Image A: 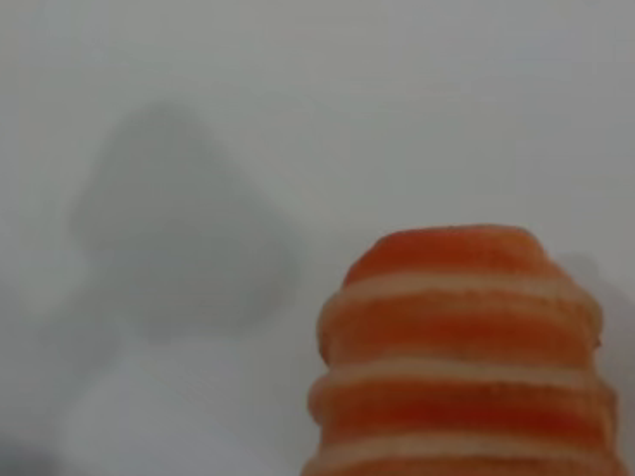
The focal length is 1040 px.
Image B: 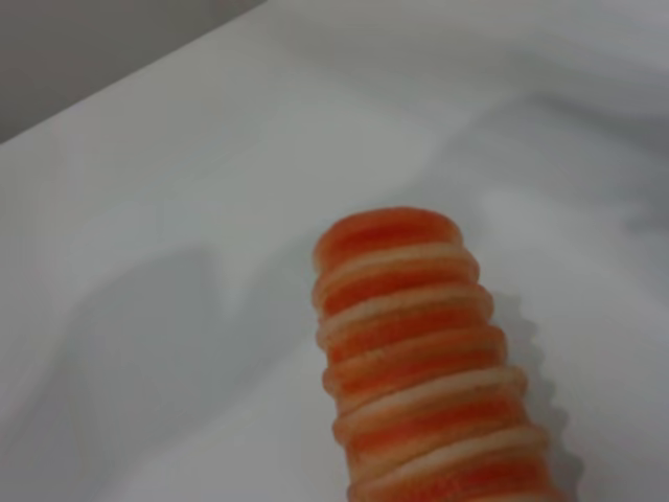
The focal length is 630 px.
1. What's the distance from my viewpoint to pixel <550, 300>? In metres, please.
0.27
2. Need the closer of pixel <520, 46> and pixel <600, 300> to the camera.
pixel <600, 300>
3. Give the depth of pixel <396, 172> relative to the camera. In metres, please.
0.36
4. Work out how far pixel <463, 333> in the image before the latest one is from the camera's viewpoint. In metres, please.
0.23
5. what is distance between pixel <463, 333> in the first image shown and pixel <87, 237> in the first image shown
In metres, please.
0.16
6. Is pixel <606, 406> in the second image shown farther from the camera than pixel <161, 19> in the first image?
no
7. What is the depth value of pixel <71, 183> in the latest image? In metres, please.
0.45
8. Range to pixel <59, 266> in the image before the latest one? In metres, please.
0.35
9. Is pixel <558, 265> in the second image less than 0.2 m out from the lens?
no
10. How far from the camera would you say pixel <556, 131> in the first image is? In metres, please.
0.31
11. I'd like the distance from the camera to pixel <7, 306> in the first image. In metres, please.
0.35
